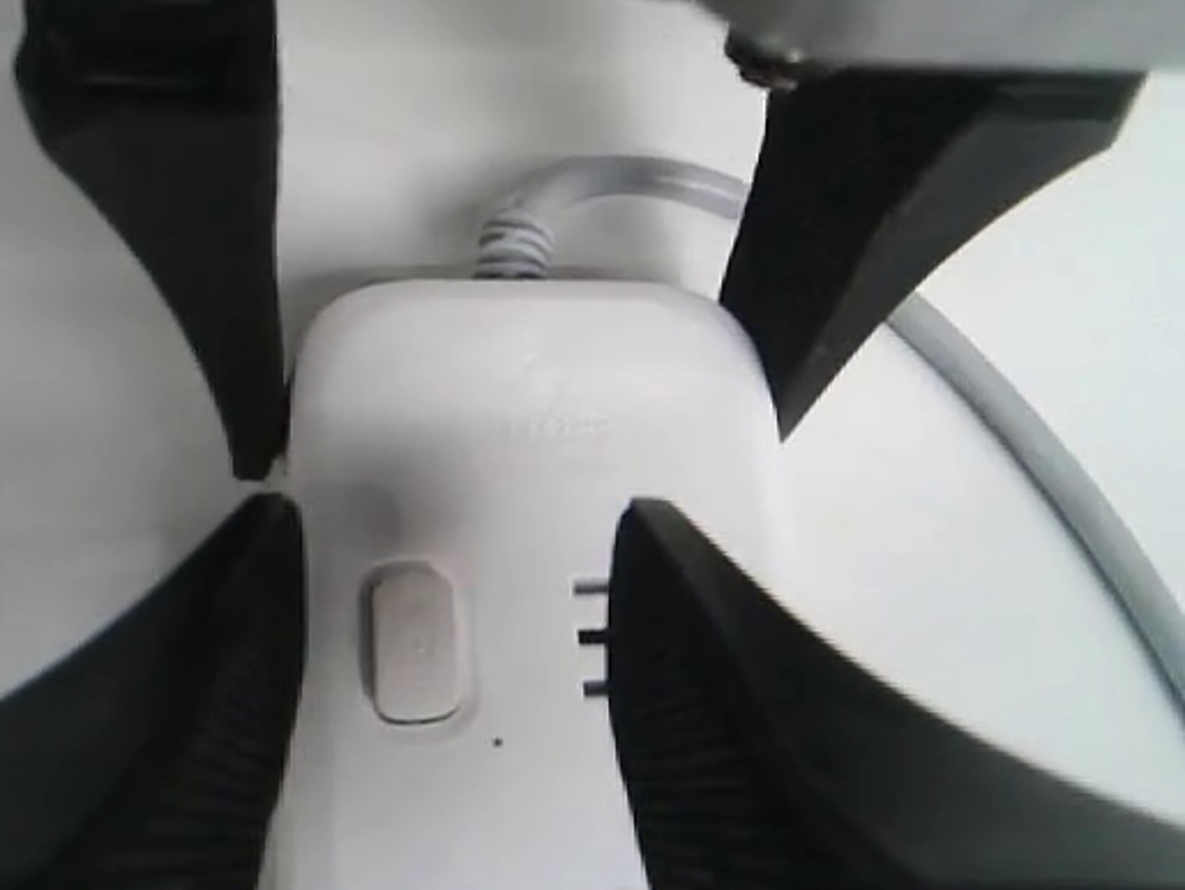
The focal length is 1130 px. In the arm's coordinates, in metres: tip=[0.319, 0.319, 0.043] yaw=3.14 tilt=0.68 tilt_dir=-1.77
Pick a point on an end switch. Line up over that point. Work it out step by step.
End switch: pixel (413, 644)
Going straight down, the gripper lands at: (422, 643)
Offset right in the picture ≈ -0.001 m
Offset up in the picture ≈ 0.000 m
Picture right, in the arm's axes = (cos(yaw), sin(yaw)) = (cos(3.14), sin(3.14)) = (-1.000, 0.002)
Picture up, in the arm's axes = (-sin(yaw), cos(yaw)) = (-0.002, -1.000)
Move = offset right × picture right + offset up × picture up = -0.001 × (-1.000, 0.002) + 0.000 × (-0.002, -1.000) = (0.001, 0.000) m
Goal = tip + move = (0.319, 0.319) + (0.001, 0.000) = (0.320, 0.319) m
Length of the move = √(0.001² + 0.000²) = 0.001 m
Lined up before the move (within 0.02 m)? 0.001 < 0.02, so yes
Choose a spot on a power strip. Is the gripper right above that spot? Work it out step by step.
Power strip: pixel (519, 390)
Going straight down, the gripper lands at: (422, 643)
Offset right in the picture ≈ 0.013 m
Offset up in the picture ≈ 0.034 m
Picture right, in the arm's axes = (cos(yaw), sin(yaw)) = (cos(3.14), sin(3.14)) = (-1.000, 0.002)
Picture up, in the arm's axes = (-sin(yaw), cos(yaw)) = (-0.002, -1.000)
Move = offset right × picture right + offset up × picture up = 0.013 × (-1.000, 0.002) + 0.034 × (-0.002, -1.000) = (-0.013, -0.034) m
Goal = tip + move = (0.319, 0.319) + (-0.013, -0.034) = (0.306, 0.285) m
Length of the move = √((-0.013)² + (-0.034)²) = 0.036 m
Lined up (within 0.02 m)? 0.036 ≥ 0.02, so no
